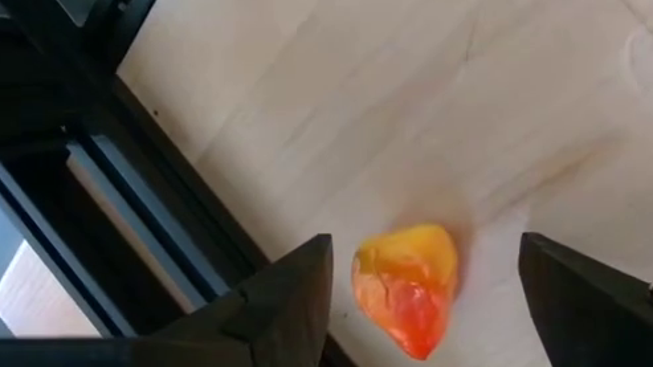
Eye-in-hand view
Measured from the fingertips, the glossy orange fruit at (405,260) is 0.6 centimetres away.
